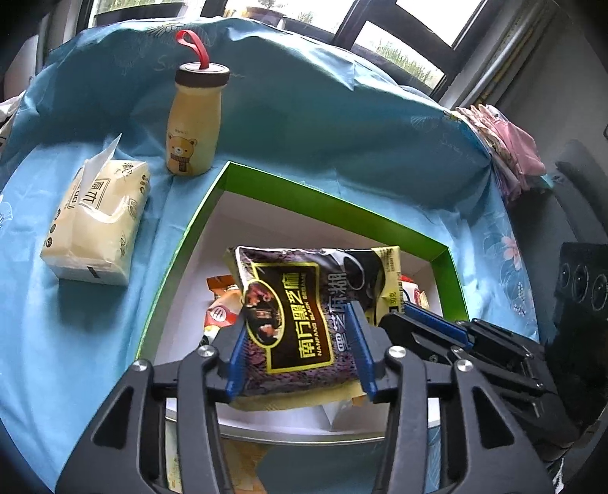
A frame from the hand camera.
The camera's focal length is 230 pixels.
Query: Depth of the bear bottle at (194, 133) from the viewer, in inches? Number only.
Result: 8.6
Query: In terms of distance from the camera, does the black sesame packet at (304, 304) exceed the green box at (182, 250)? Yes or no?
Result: No.
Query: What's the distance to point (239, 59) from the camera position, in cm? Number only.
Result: 26.0
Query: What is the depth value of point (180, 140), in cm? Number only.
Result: 22.0
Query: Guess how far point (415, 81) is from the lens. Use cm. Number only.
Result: 96.4
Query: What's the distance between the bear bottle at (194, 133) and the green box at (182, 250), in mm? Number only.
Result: 162
